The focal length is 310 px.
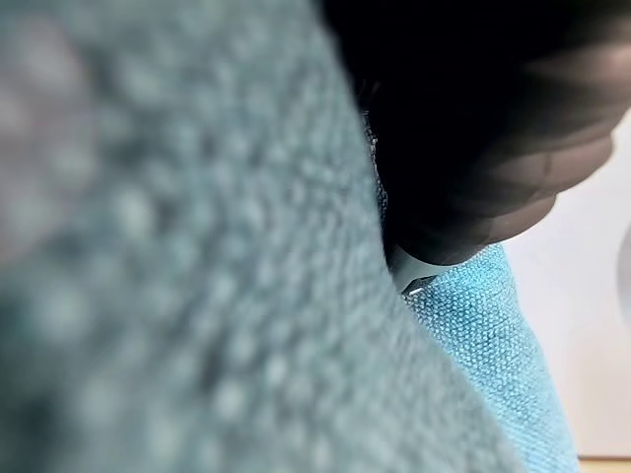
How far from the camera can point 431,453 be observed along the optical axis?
0.06 m

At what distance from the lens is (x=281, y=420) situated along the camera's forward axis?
4.7cm

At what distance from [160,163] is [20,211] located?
0.064 feet

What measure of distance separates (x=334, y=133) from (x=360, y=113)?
12 mm

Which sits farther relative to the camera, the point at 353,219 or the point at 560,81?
the point at 353,219

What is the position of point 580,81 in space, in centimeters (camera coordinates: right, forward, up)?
(3.6, 4.3, 2.4)

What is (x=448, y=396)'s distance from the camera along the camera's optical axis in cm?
6.8

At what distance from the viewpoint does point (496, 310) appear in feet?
0.31

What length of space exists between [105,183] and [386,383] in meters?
0.06

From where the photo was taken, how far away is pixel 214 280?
0.157 ft

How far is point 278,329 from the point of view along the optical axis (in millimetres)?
50

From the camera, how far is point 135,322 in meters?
0.05

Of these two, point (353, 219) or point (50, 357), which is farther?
point (353, 219)

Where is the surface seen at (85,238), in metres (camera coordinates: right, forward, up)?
(-0.035, 0.046, 0.002)

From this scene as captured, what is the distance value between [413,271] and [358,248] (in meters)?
0.02

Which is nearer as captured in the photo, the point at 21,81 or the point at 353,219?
the point at 21,81

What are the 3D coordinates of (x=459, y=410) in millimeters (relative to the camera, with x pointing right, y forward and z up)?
(31, 69, -35)

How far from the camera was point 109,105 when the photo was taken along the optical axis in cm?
4.6

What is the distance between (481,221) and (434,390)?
37 mm

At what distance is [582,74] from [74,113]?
73mm

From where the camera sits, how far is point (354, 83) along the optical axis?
6.9 centimetres
